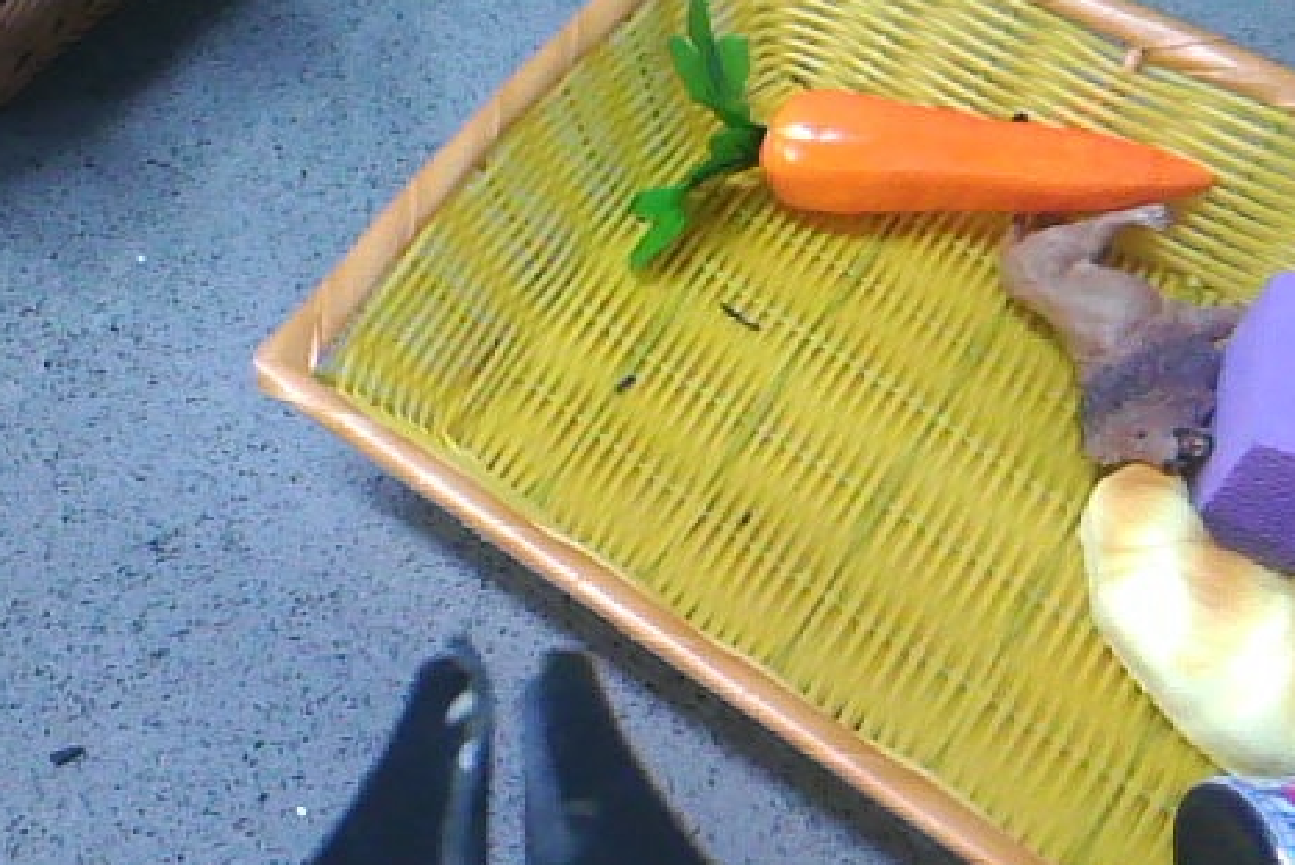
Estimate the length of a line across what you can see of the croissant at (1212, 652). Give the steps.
Real span ≈ 4.5 cm
Edges: (1169, 715), (1270, 572)
Apparent span = √((1270 − 1169)² + (715 − 572)²) = 175 px
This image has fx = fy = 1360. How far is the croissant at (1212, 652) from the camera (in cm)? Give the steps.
Depth = focal length × real span ÷ apparent span = 1360 × 4.5 ÷ 175 = 35.0 cm
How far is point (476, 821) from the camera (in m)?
0.09
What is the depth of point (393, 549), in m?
0.41
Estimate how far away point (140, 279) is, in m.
0.47
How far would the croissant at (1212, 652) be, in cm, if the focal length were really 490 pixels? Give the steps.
Depth = focal length × real span ÷ apparent span = 490 × 4.5 ÷ 175 = 12.6 cm
